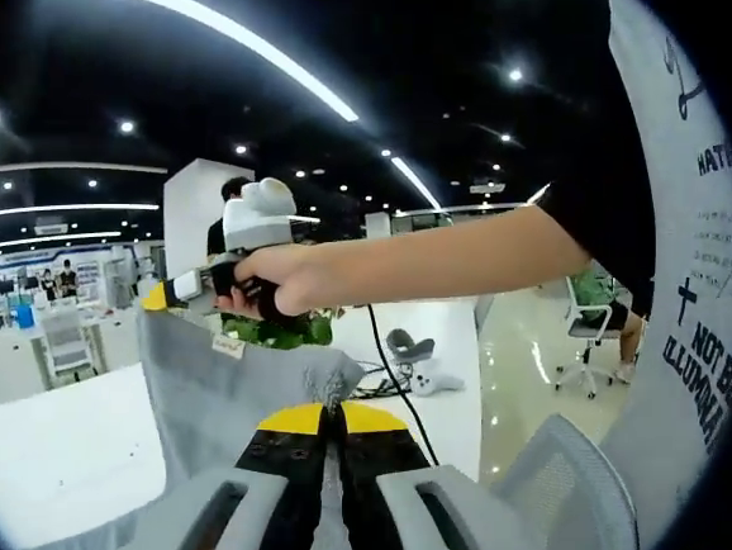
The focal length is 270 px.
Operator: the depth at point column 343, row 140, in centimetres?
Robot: Approximately 362.4 centimetres
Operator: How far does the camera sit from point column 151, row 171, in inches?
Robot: Approximately 112.7 inches
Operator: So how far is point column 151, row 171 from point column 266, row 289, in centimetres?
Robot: Approximately 438.3 centimetres
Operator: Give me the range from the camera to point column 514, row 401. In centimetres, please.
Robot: Approximately 167.5 centimetres
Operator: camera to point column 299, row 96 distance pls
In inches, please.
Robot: Approximately 100.5 inches
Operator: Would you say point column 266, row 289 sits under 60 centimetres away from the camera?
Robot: Yes
